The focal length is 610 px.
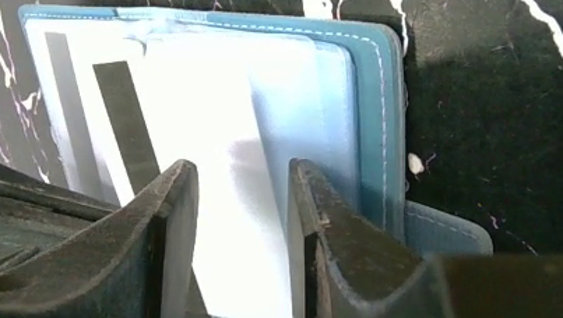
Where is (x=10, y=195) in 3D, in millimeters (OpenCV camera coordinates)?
(-83, 11, 186)

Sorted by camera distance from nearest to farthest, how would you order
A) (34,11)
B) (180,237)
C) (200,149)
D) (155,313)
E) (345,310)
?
(345,310) < (155,313) < (180,237) < (200,149) < (34,11)

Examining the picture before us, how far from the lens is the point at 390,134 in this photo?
133 mm

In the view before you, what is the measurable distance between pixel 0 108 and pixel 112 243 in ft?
0.84

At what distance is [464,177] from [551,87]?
2.8 cm

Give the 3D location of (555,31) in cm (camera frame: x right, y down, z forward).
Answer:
(4.7, -2.2, 10.3)

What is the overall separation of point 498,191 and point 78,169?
0.17m

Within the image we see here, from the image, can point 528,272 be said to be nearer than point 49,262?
Yes

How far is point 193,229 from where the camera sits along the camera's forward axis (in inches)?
6.60

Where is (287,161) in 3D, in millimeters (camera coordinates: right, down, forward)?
(1, 0, 156)

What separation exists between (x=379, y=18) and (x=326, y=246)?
0.185ft

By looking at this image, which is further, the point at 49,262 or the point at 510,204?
the point at 510,204

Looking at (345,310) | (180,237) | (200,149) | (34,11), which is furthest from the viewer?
(34,11)

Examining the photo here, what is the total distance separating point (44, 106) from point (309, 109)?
17.3 cm

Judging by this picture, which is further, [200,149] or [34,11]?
[34,11]

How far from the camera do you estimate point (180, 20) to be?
0.17 m

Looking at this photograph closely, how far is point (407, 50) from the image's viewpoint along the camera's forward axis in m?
0.12

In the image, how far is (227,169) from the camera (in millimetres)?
173

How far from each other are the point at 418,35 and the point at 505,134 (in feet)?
0.08

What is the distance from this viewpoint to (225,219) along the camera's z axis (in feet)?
0.60

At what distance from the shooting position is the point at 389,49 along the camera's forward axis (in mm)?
125

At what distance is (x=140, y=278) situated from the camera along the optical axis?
3.95 inches

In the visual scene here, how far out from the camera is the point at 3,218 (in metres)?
0.17
